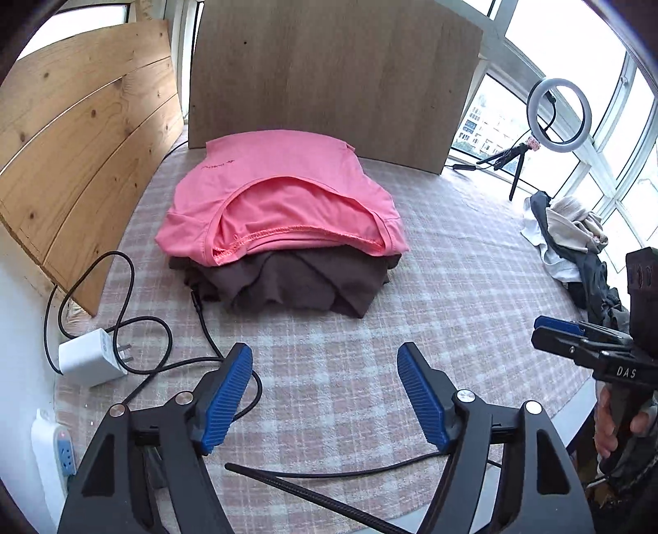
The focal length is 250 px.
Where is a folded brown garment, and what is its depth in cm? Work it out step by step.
Position in the image: (296, 284)
Edge pixels: (282, 307), (285, 249)
Apparent size = √((285 - 282)² + (307 - 249)²) = 58 px
True size ≈ 5.2 cm
Distance from the camera = focal length · true size / apparent size = 250 · 5.2 / 58 = 22.4 cm
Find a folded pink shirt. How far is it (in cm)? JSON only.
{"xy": [284, 193], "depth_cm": 23.3}
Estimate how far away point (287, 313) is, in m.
0.229
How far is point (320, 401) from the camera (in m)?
0.189
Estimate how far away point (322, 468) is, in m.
0.157
